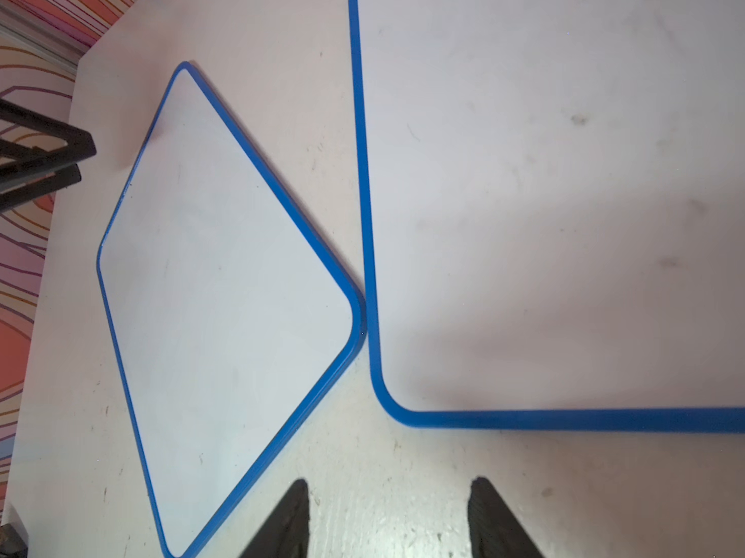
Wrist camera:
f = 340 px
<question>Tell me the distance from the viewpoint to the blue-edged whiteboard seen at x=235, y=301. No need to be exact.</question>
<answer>0.22m.</answer>
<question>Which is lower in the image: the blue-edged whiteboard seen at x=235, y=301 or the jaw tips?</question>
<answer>The jaw tips.</answer>
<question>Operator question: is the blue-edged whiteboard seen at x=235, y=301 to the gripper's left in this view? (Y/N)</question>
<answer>Y.</answer>
